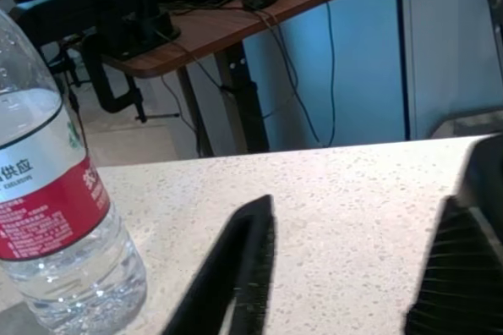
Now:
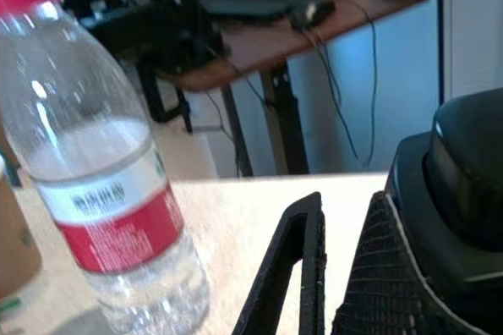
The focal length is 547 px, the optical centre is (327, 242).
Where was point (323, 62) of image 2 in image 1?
[277, 42]
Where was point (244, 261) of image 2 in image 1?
[186, 244]
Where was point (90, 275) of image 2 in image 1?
[5, 263]
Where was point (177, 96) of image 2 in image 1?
[128, 82]
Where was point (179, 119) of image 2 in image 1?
[131, 107]
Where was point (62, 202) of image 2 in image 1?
out of view
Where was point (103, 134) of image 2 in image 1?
[5, 106]
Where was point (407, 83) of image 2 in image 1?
[368, 64]
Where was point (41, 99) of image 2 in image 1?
out of view
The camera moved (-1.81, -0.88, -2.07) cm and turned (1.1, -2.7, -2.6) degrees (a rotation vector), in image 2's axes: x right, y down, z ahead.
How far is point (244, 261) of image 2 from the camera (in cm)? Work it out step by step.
Same point in image 1: (186, 244)
Lens distortion: small
Corrected for the turn = (186, 244) rotated by (-1.1, 2.7, 2.6) degrees = (213, 249)
Parallax in x = 213 - 244 = -31 px
Pixels from centre = 213 - 327 = -114 px
Depth = (focal length × move right - pixels from centre × move ahead) / parallax = (547 × (-1.81) - (-114) × (-2.07)) / (-31) = (-990.07 - 235.98) / (-31) = -1226.05 / (-31) = 39.5 cm
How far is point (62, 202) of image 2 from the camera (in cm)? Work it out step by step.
Same point in image 1: out of view, so can't triangulate
Estimated depth ≈ 26.4 cm
